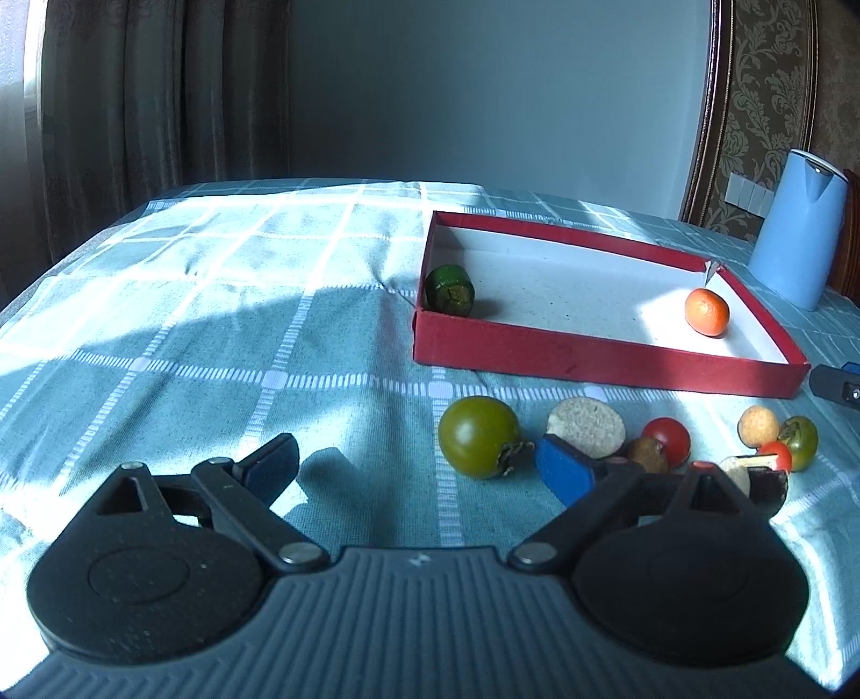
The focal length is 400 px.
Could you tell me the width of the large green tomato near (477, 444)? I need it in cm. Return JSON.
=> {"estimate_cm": 3.3}
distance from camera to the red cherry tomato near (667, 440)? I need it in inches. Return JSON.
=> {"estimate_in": 6.4}
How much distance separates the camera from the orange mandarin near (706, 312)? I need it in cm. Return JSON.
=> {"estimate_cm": 26.8}
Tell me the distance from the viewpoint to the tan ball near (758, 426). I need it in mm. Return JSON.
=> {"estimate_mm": 171}
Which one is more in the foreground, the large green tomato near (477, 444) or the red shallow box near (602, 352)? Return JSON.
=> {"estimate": "large green tomato"}
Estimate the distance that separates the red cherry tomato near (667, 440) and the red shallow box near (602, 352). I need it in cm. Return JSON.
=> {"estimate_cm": 6.2}
